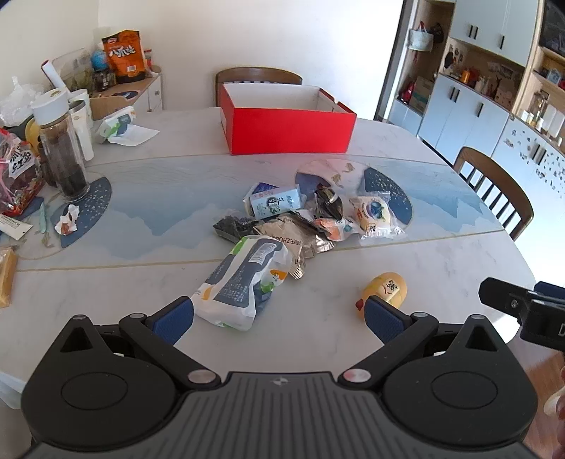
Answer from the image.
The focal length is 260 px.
From the camera's viewpoint, the farther of the red box at [287, 131] and the spot at pixel [127, 267] is the red box at [287, 131].
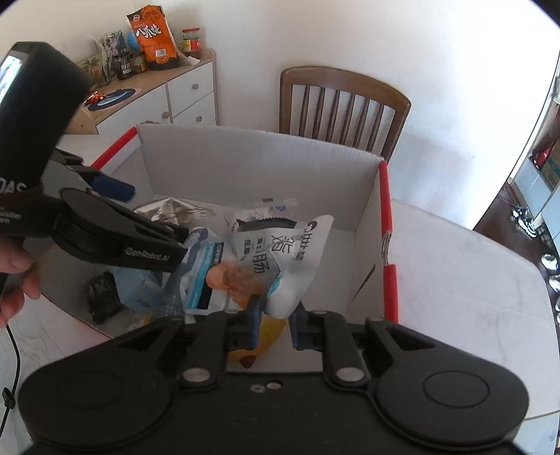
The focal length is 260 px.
From the camera's viewpoint, the farther of the box at [258, 167] and the spot at pixel [134, 400] is the box at [258, 167].
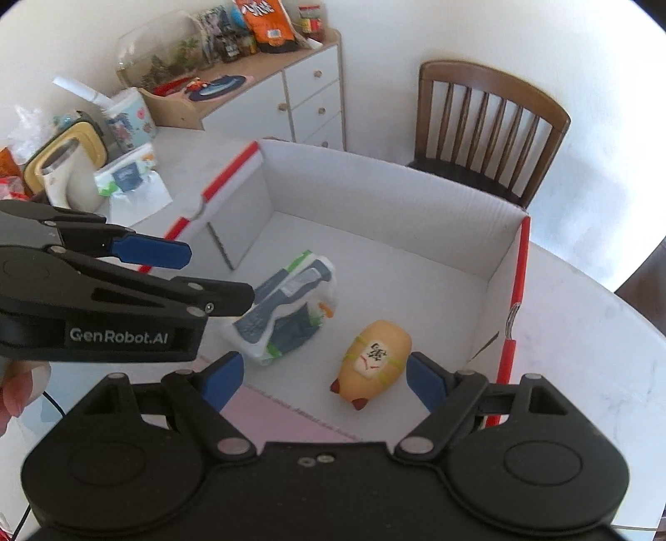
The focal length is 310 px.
From the camera's viewpoint, the farther of the white cardboard box at [375, 200] and the crumpled white-and-blue tissue pack at [287, 308] is the white cardboard box.
